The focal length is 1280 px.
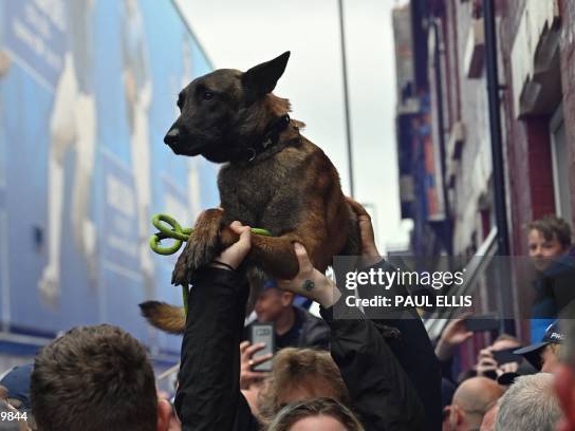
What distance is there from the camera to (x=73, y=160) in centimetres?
1702

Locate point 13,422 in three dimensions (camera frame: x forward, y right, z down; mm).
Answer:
(2867, -617, 465)

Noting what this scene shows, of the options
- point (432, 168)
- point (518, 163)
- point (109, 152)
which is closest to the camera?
point (518, 163)

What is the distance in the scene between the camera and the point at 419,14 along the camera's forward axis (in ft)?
100

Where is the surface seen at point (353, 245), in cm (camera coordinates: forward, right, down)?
(390, 20, 9)

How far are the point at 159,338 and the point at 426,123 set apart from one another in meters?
21.0

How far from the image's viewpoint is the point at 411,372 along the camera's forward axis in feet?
11.2

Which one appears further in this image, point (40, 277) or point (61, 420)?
point (40, 277)

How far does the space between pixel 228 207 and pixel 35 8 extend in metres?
12.1

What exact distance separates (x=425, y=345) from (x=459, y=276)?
23 centimetres

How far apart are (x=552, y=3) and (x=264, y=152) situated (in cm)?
438

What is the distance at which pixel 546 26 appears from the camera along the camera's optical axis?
797cm

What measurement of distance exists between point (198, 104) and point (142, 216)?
17.1 m

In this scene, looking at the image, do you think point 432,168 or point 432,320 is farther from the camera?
point 432,168

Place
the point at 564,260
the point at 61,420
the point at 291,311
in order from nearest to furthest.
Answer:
the point at 61,420 → the point at 564,260 → the point at 291,311

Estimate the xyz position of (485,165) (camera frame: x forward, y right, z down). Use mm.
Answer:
(14155, 2193, -556)

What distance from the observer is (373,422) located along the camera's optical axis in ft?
10.3

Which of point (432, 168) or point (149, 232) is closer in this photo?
point (149, 232)

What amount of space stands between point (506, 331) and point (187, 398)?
5.88 metres

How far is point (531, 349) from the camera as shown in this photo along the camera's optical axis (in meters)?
4.02

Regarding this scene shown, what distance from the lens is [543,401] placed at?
308 cm

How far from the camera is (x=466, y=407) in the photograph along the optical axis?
18.5 feet

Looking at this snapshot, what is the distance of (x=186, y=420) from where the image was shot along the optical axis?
3.02m
